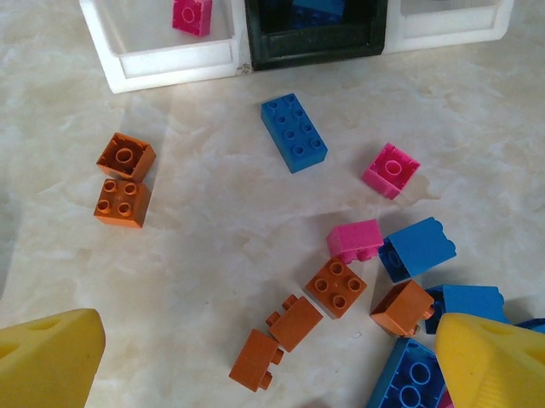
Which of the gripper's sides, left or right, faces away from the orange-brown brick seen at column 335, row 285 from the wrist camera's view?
left
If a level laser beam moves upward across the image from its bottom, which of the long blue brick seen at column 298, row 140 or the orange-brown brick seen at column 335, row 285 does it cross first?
the orange-brown brick
